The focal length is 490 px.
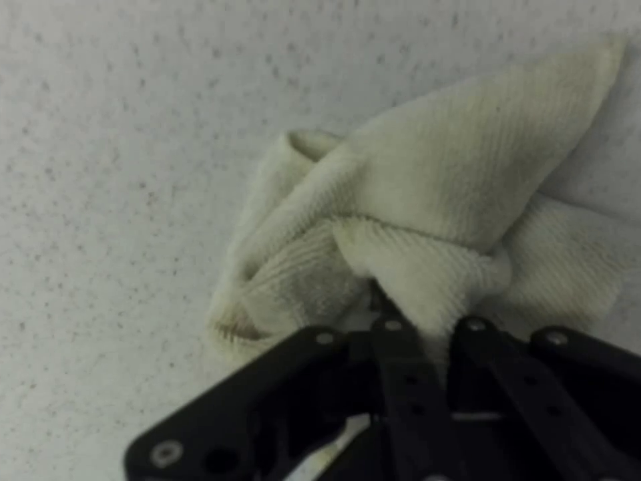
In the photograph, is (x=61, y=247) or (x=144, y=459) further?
(x=61, y=247)

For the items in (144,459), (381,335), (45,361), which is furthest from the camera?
(45,361)

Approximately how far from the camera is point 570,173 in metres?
0.167

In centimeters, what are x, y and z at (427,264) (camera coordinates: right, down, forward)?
(3.0, 0.7, 13.7)

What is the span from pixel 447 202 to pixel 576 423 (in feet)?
0.226

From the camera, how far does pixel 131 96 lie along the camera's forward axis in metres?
0.150

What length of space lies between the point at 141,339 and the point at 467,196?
0.420 feet

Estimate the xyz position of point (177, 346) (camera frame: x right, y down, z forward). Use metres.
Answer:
(-0.055, 0.040, 0.186)

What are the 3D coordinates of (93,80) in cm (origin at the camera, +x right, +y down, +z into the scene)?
(-6.9, -4.8, 14.7)

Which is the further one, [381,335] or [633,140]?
[633,140]

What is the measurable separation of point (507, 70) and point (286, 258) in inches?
3.42

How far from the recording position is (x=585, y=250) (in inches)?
5.98

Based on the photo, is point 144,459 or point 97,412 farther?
point 97,412

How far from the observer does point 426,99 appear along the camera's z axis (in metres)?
0.146

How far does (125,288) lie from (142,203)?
0.034 m

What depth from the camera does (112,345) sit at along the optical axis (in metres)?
0.185

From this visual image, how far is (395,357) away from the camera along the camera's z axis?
0.354 ft

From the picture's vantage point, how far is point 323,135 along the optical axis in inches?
6.17

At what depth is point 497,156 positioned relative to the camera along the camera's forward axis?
13.9 cm

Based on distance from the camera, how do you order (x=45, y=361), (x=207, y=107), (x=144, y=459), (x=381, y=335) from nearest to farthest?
(x=144, y=459), (x=381, y=335), (x=207, y=107), (x=45, y=361)

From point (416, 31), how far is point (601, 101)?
59mm

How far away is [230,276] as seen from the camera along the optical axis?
0.160 m

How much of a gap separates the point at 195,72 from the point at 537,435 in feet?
0.424
